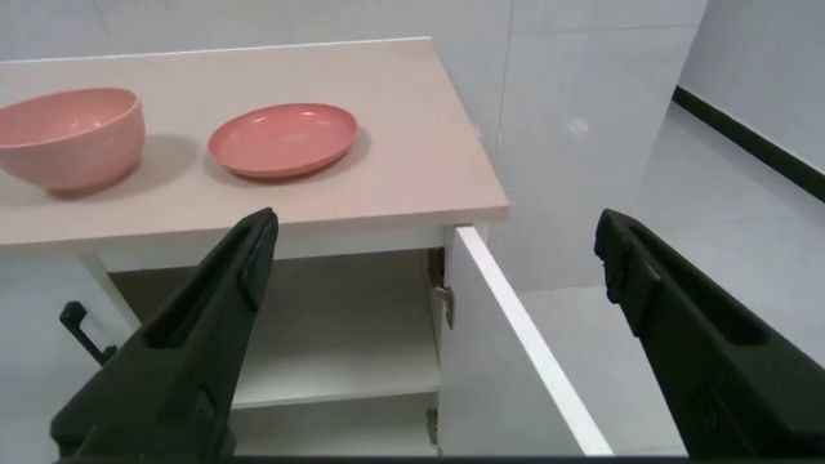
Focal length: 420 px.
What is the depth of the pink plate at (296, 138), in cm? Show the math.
Actual size ~ 16.6 cm
Edges: (211, 151), (356, 130)
Apparent size = sqrt((356 - 211)**2 + (151 - 130)**2) = 147 px
Distance from the camera = focal length * actual size / apparent size = 420 * 16.6 / 147 = 47.4 cm
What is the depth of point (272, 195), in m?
0.418
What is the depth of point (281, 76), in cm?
67.8
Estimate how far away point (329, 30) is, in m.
0.836
